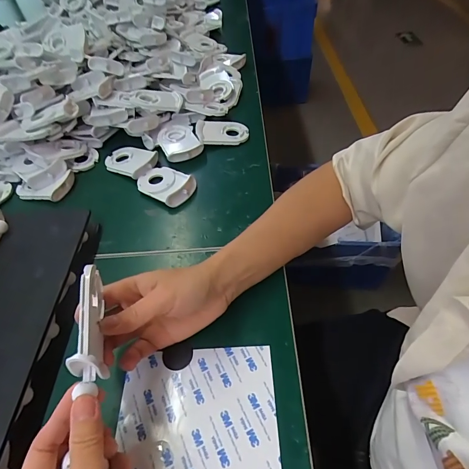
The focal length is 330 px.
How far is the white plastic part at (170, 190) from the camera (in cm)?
47.3
